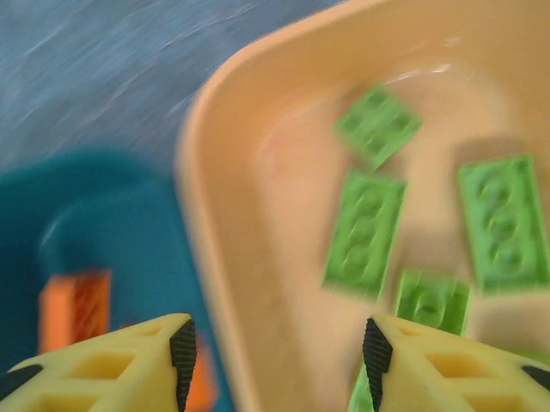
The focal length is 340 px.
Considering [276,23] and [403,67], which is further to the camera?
[276,23]

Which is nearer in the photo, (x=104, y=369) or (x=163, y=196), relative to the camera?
(x=104, y=369)

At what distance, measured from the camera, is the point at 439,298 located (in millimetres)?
158

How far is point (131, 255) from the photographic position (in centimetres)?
22.5

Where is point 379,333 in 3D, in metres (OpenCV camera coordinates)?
(0.025, 0.032, 0.082)

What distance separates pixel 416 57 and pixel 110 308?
0.24 meters

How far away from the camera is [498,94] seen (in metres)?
0.17

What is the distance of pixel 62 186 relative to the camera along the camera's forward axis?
0.20m

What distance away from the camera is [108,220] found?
0.751ft

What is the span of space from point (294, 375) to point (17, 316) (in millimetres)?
183

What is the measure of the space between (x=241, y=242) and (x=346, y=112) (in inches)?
3.31

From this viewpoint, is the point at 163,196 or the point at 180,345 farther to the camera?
the point at 163,196

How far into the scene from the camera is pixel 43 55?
24.4 centimetres

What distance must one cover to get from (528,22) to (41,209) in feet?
0.91

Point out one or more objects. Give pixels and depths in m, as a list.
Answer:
- orange tray [284, 172]: 0.195 m

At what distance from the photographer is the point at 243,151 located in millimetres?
178

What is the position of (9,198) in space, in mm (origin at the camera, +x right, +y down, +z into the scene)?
(-155, -3, 191)

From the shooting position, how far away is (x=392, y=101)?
0.16 m
